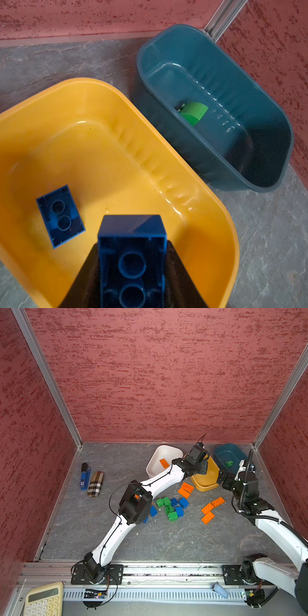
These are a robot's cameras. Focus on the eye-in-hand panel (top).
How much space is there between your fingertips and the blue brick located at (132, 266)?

about 0.6 inches

